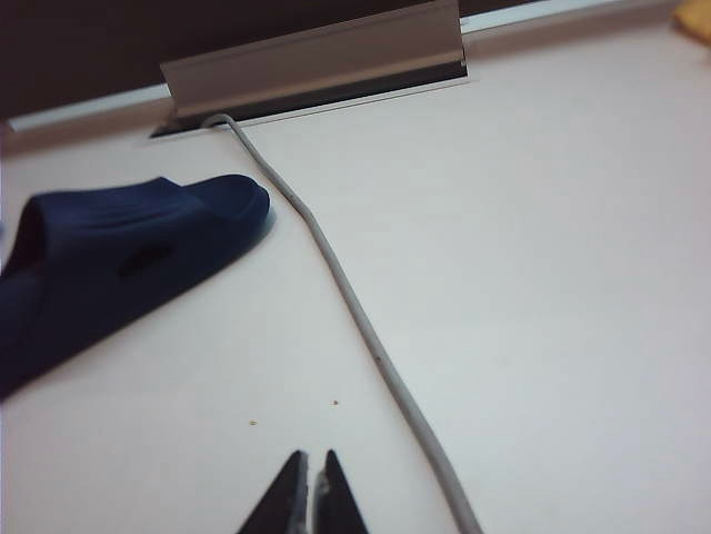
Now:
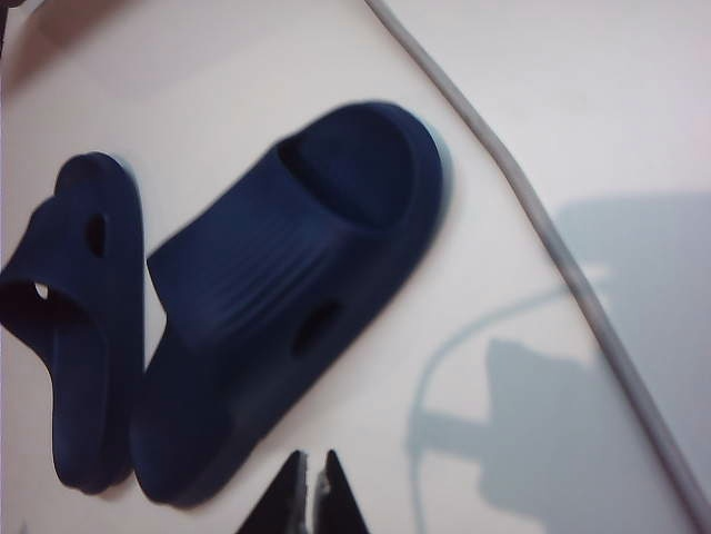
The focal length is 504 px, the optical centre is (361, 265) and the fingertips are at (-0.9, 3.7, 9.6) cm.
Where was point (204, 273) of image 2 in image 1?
[79, 203]
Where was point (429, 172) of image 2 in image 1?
[261, 201]
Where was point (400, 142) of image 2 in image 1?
[248, 187]
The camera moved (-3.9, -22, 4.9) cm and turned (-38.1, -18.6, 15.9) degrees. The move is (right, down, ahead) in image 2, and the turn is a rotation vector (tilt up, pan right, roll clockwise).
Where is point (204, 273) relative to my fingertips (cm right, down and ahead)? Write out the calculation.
Same point in image 1: (79, 203)
Lens distortion: small
Without the rotation = (79, 203) rotated by (38.1, 18.6, -15.9) degrees = (161, -106)
Parallax in y = -106 - 273 = -379 px
Pixels from centre = -106 - 265 = -371 px
Depth = (focal length · move down - pixels from centre · move ahead) / parallax = (504 · (-22) - (-371) · 4.9) / (-379) = (-11088 - (-1817.9)) / (-379) = -9270.1 / (-379) = 24.5 cm
Right of the camera = (x - centre x) · depth / focal length = (204 - 361) · 24.5 / 504 = -7.6 cm
Down from the camera = (y - centre y) · depth / focal length = (273 - 265) · 24.5 / 504 = 0.4 cm
Offset = (right, down, depth) - fingertips = (-7.6, 0.4, 24.5) - (-0.9, 3.7, 9.6) = (-6.7, -3.3, 14.9) cm
Between the fingers? no
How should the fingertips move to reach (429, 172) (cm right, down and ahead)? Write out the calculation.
Same point in image 1: (261, 201)
Lens distortion: small
Without the rotation = (261, 201) rotated by (38.1, 18.6, -15.9) degrees = (346, -213)
Parallax in y = -213 - 172 = -385 px
Pixels from centre = -213 - 265 = -478 px
Depth = (focal length · move down - pixels from centre · move ahead) / parallax = (504 · (-22) - (-478) · 4.9) / (-385) = (-11088 - (-2342.2)) / (-385) = -8745.8 / (-385) = 22.7 cm
Right of the camera = (x - centre x) · depth / focal length = (429 - 361) · 22.7 / 504 = 3.1 cm
Down from the camera = (y - centre y) · depth / focal length = (172 - 265) · 22.7 / 504 = -4.2 cm
Offset = (right, down, depth) - fingertips = (3.1, -4.2, 22.7) - (-0.9, 3.7, 9.6) = (4.0, -7.9, 13.1) cm
Between the fingers? no
